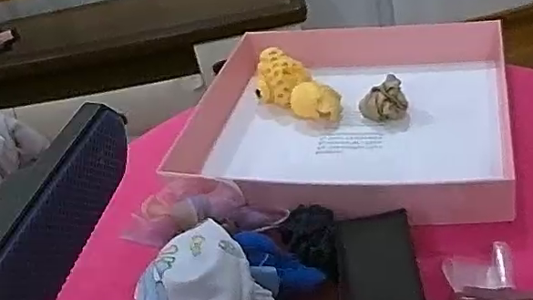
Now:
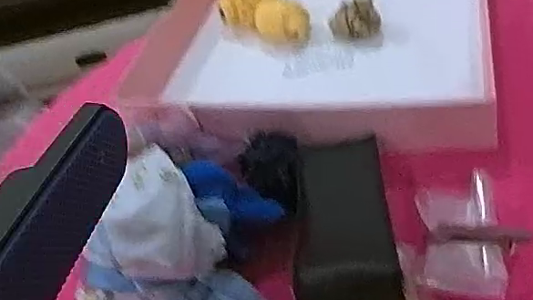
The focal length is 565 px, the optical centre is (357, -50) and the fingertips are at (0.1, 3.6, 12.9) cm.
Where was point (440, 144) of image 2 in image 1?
[464, 217]
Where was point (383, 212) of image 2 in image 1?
[414, 277]
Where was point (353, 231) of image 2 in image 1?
[389, 294]
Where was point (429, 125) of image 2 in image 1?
[454, 200]
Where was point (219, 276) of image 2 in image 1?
out of view
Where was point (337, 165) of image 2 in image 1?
[372, 236]
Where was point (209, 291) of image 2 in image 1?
out of view
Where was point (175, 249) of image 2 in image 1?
out of view
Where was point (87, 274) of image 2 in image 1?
out of view
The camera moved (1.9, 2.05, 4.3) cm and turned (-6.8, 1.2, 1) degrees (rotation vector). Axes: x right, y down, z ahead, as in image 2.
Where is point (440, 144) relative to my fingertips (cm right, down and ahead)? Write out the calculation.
In image 1: (464, 217)
Lens distortion: too large to triangulate
Estimated depth ≈ 36.7 cm
Right of the camera ≈ 5.7 cm
Down from the camera ≈ 13.3 cm
Offset = (right, down, depth) − fingertips = (5.7, 13.3, 36.7) − (0.1, 3.6, 12.9) = (5.6, 9.7, 23.8) cm
Between the fingers? no
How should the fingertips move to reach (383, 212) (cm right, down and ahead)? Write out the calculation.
In image 1: (414, 277)
Lens distortion: too large to triangulate
Estimated depth ≈ 28.7 cm
Right of the camera ≈ 1.4 cm
Down from the camera ≈ 14.4 cm
Offset = (right, down, depth) − fingertips = (1.4, 14.4, 28.7) − (0.1, 3.6, 12.9) = (1.3, 10.8, 15.8) cm
Between the fingers? no
